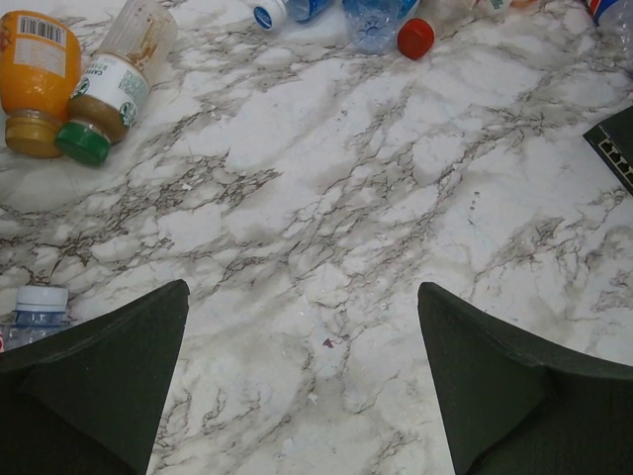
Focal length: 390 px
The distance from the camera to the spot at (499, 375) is 82 millimeters.
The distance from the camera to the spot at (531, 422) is 70 millimeters.
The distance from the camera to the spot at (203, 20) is 437 millimeters.
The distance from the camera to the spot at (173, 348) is 135 millimeters.
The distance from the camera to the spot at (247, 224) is 364 millimeters.
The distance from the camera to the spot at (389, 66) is 453 millimeters.
